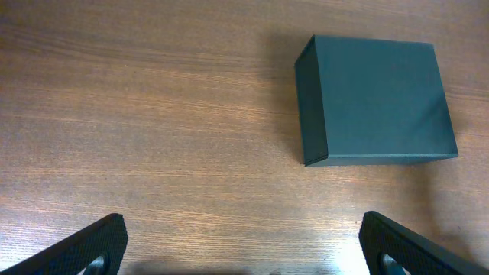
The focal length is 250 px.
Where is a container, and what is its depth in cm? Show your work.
Pixel: (378, 100)
Edges: (298, 101), (445, 97)
Apparent size = sqrt((445 - 298)^2 + (101 - 97)^2) = 147 px
Real size ≈ 21.7 cm
Distance from the camera = focal length * real size / apparent size = 250 * 21.7 / 147 = 36.9 cm
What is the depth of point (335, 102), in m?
0.336
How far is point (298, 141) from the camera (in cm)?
40.6
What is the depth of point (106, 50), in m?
0.388
